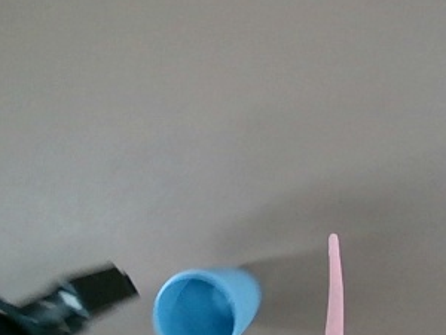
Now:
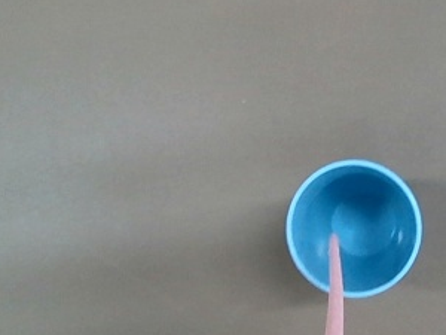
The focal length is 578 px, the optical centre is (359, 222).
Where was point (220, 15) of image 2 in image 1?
[119, 154]
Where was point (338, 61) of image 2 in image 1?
[203, 180]
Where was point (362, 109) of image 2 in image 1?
[223, 213]
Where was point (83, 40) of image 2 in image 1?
[29, 180]
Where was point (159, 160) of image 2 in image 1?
[91, 260]
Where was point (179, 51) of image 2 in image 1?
[94, 182]
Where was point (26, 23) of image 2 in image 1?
out of view
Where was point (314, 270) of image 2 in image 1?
out of view
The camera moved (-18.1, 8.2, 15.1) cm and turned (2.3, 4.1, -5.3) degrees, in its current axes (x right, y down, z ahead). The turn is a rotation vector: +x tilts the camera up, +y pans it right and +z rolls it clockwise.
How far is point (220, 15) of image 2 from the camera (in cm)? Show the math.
Match in image 1: (119, 154)
Lens distortion: small
With the camera's turn undone = (119, 154) rotated by (-2.3, -4.1, 5.3) degrees = (77, 151)
Disparity in x = 77 - 220 = -143 px
Pixels from centre = 77 - 359 = -282 px
Depth = (focal length * move right - pixels from centre * move ahead) / disparity = (578 * (-18.1) - (-282) * 15.1) / (-143) = (-10461.8 - (-4258.2)) / (-143) = -6203.6 / (-143) = 43.4 cm
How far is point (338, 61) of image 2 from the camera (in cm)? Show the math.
Match in image 1: (203, 180)
Lens distortion: small
With the camera's turn undone = (203, 180) rotated by (-2.3, -4.1, 5.3) degrees = (162, 186)
Disparity in x = 162 - 338 = -176 px
Pixels from centre = 162 - 359 = -197 px
Depth = (focal length * move right - pixels from centre * move ahead) / disparity = (578 * (-18.1) - (-197) * 15.1) / (-176) = (-10461.8 - (-2974.7)) / (-176) = -7487.1 / (-176) = 42.5 cm
